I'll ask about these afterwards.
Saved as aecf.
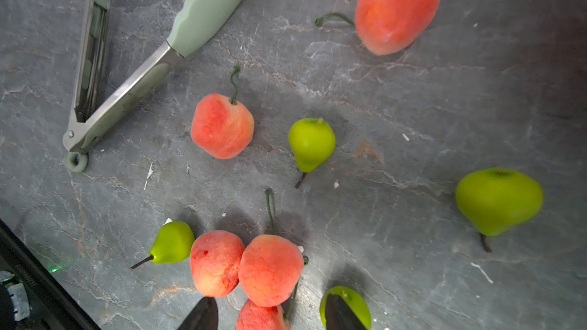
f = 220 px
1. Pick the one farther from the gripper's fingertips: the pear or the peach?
the pear
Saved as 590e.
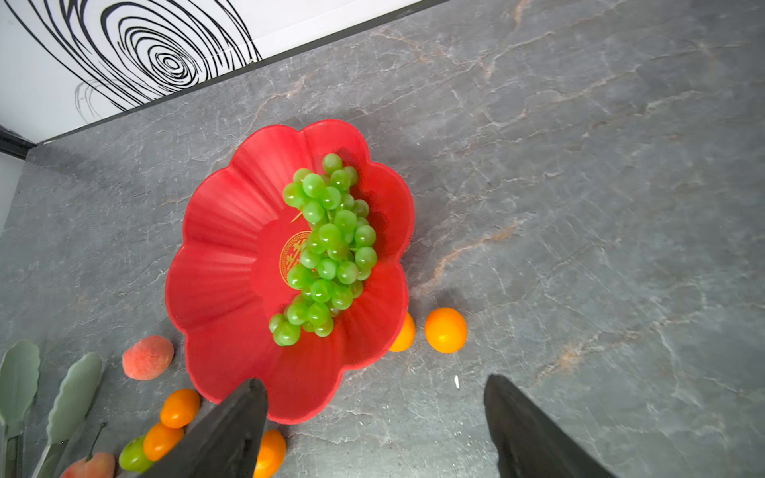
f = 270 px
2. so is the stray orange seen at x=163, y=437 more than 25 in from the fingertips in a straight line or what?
no
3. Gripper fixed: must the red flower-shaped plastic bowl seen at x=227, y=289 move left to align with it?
no
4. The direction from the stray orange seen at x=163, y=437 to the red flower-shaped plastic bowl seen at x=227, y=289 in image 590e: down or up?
up
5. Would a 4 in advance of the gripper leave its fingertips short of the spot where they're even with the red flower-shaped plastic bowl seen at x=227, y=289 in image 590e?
yes
